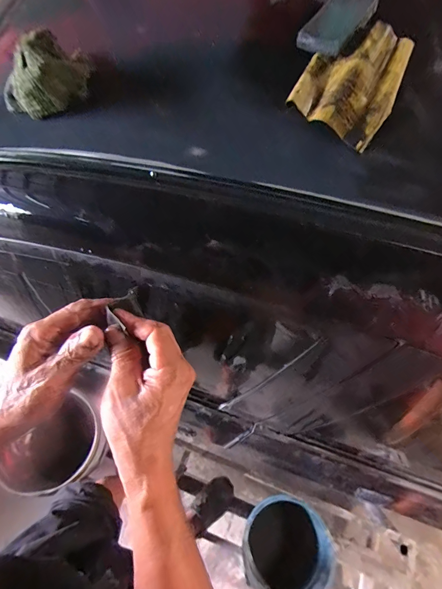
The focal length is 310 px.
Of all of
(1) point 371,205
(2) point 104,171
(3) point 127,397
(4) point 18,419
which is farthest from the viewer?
(2) point 104,171

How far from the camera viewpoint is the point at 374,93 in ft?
1.023

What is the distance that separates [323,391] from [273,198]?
10.83 inches

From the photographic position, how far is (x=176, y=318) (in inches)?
16.63

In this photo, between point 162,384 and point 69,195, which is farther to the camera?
point 69,195

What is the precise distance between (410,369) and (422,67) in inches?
12.59

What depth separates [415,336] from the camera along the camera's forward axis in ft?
1.007

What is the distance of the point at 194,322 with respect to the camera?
41.9 centimetres

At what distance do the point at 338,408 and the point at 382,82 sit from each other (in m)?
0.414

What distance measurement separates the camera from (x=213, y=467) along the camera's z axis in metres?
1.468

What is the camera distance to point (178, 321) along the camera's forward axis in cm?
42.6

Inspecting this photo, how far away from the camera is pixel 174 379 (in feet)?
0.829

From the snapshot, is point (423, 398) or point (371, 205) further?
point (423, 398)

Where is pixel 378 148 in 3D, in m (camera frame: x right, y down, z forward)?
(0.158, -0.146, 0.307)

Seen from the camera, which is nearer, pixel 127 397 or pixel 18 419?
pixel 127 397

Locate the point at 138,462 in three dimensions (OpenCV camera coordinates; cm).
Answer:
(-6.5, 13.1, 24.0)

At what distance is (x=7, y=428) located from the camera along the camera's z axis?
275 millimetres

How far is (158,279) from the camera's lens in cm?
36.2

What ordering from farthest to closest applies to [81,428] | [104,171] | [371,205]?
[81,428]
[104,171]
[371,205]

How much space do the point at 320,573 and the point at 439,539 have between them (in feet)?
2.919

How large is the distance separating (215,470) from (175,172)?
1494 mm

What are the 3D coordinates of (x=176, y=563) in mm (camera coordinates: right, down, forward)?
(-34, 204, 233)

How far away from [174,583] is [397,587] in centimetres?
124.1
